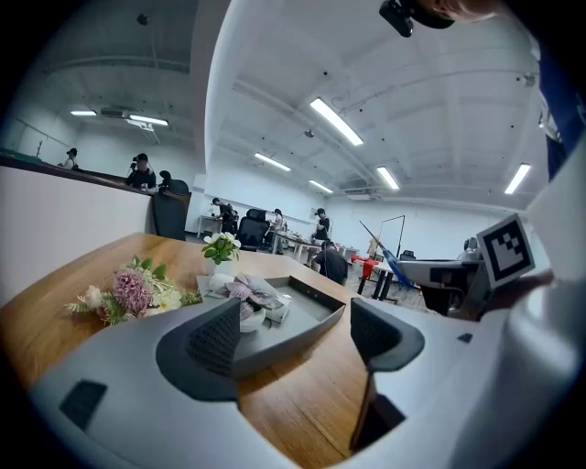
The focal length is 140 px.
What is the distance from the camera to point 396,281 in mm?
3648

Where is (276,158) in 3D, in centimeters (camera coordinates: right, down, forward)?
(-70.0, -279.3, 466.1)

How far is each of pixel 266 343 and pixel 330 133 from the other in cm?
394.4

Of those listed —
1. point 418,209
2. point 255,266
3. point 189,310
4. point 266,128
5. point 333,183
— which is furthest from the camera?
point 333,183

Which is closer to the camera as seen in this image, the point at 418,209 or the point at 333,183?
the point at 418,209

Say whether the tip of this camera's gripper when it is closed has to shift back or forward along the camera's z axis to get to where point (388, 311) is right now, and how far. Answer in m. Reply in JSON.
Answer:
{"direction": "back", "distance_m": 0.052}

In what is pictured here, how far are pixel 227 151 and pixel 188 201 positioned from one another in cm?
219.2

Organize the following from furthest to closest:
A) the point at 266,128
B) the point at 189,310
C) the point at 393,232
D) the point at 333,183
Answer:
the point at 333,183 → the point at 266,128 → the point at 393,232 → the point at 189,310

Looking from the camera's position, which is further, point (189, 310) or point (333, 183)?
point (333, 183)

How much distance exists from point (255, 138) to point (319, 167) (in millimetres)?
2449

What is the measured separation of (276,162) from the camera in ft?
13.184

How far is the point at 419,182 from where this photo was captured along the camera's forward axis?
358.8cm

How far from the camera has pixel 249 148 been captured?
4.132m

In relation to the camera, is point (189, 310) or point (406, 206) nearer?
point (189, 310)

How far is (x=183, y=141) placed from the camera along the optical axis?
3214mm

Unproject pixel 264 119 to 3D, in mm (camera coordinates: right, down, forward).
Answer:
(-773, -2862, 2823)

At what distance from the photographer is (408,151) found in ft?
8.947

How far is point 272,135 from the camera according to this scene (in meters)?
3.433

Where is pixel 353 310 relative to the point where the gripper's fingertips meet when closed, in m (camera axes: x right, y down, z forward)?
(0.030, -0.004, -0.031)

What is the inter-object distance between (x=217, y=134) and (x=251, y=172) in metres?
1.900

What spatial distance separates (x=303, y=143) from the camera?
3.617 metres

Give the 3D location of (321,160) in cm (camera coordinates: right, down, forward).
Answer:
(90.8, -251.5, 435.9)

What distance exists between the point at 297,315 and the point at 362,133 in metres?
3.982

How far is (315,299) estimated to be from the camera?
1.386 ft

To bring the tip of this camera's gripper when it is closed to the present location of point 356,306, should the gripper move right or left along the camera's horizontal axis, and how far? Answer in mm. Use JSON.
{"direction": "right", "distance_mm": 30}

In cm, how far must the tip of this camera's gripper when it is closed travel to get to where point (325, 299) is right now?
34.0

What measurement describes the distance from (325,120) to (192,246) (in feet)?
11.714
